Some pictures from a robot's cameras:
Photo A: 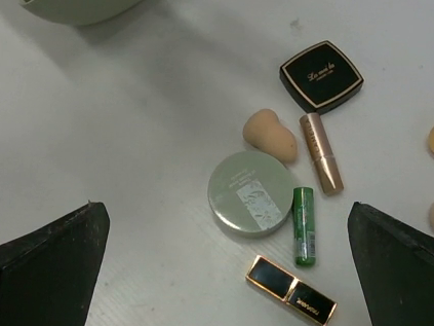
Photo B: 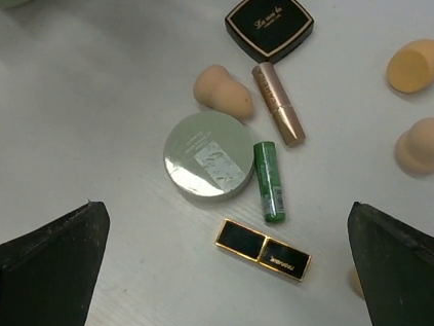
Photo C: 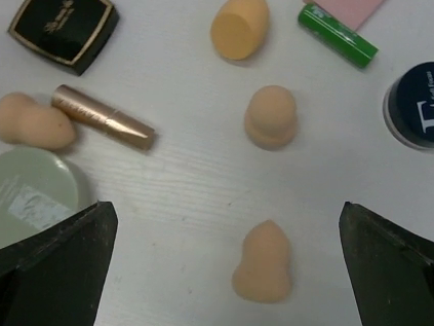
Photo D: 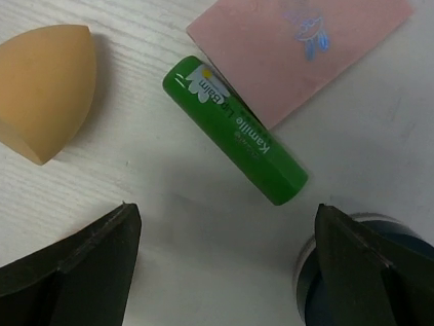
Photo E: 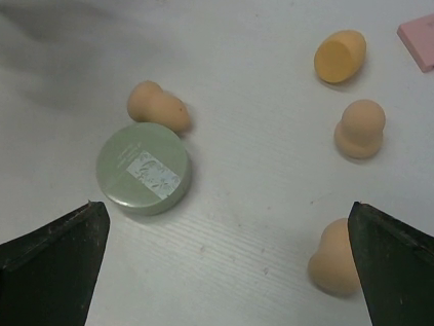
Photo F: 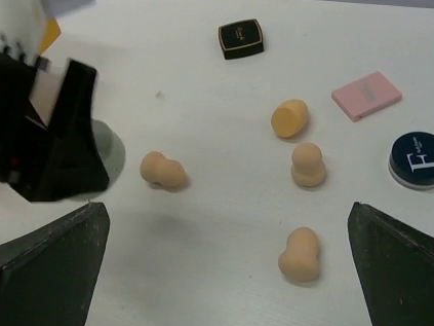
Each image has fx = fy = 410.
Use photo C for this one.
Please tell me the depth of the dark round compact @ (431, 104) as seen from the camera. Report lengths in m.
~0.294m
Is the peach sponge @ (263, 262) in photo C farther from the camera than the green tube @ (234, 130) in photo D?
Yes
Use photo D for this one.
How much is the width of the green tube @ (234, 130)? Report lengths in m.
~0.018m
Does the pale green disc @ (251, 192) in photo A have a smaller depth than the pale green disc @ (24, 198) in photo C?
No
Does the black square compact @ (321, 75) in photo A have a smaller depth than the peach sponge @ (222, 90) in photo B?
No
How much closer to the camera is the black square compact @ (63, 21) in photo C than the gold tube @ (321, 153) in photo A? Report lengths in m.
0.065m
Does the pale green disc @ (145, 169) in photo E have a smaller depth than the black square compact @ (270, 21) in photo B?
Yes
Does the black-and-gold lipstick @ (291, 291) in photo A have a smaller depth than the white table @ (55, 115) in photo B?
Yes
